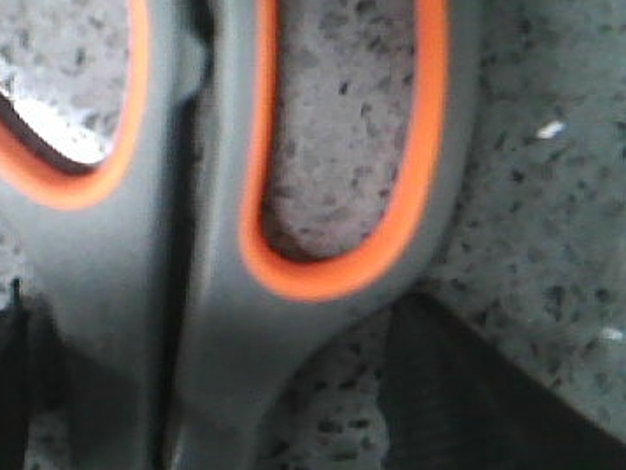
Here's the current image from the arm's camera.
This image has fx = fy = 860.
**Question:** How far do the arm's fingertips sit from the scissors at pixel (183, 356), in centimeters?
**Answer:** The fingertips are 0.5 centimeters from the scissors at pixel (183, 356).

